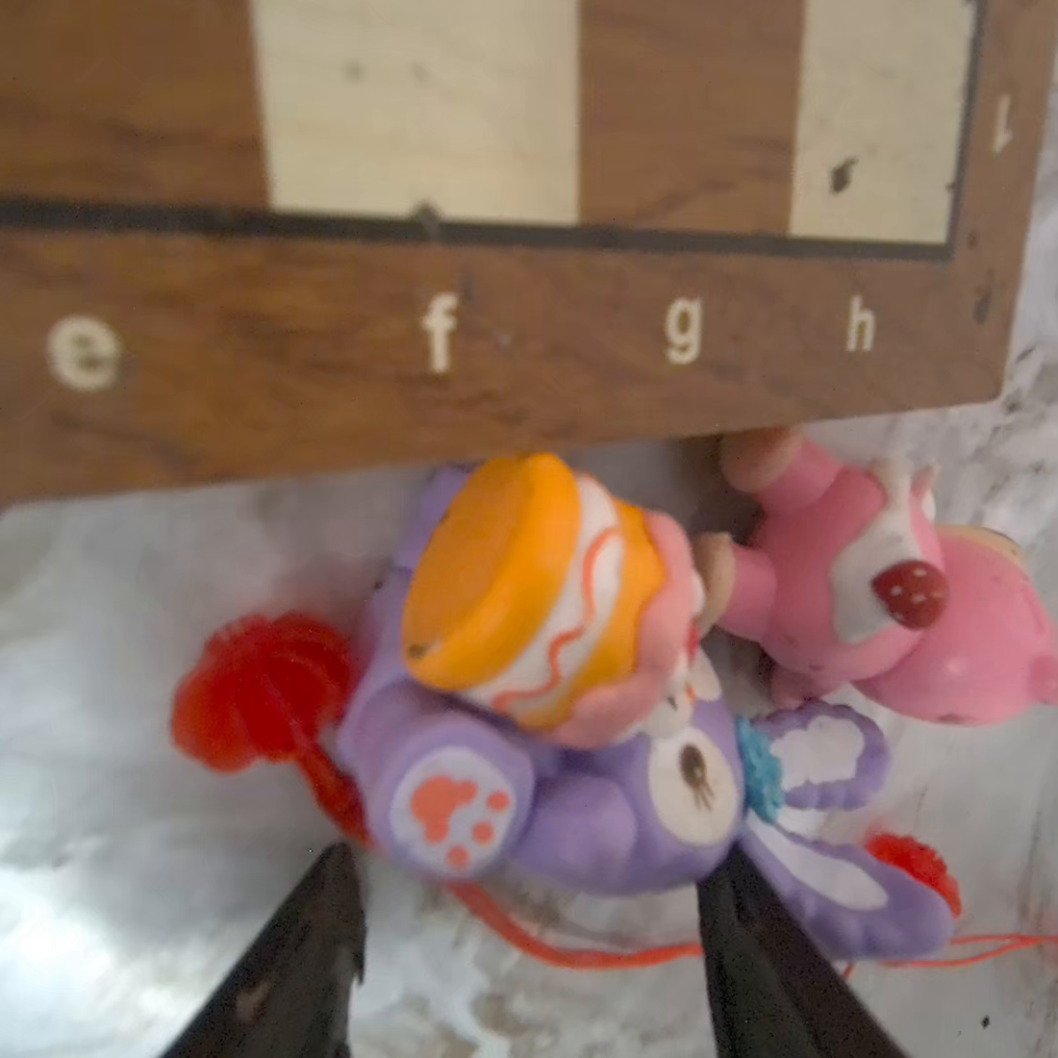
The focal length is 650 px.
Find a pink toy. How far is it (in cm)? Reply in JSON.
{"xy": [873, 598], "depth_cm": 8.9}
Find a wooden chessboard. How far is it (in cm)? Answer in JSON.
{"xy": [90, 198], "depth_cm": 4.7}
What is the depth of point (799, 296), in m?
0.075
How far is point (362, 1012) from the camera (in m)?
0.103
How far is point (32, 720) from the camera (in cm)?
7.5
